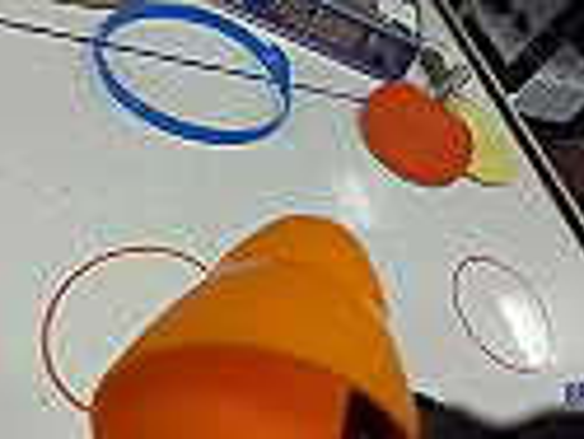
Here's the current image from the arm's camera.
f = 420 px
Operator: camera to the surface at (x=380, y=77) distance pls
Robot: 57.7cm
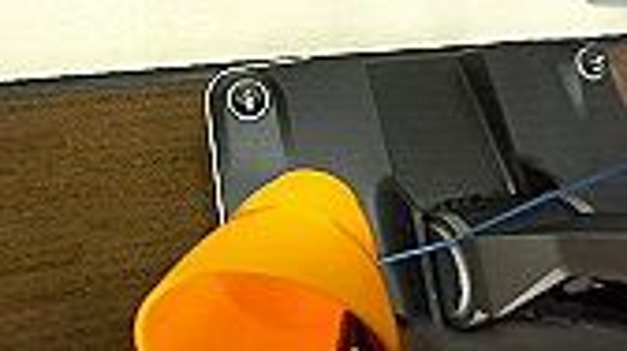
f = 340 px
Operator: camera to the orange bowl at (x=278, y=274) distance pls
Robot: 8.7cm
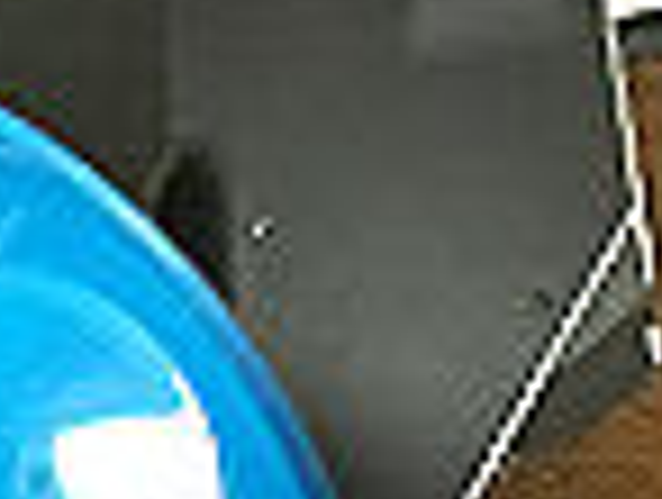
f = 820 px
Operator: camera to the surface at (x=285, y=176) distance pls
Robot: 43.4cm
